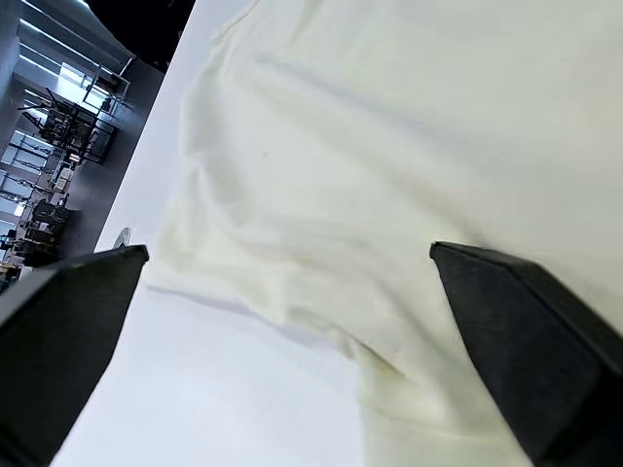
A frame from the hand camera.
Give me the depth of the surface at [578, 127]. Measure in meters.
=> About 0.095 m
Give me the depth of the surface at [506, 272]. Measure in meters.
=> About 0.062 m
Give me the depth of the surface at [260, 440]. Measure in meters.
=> About 0.129 m
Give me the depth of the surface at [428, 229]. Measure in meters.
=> About 0.110 m
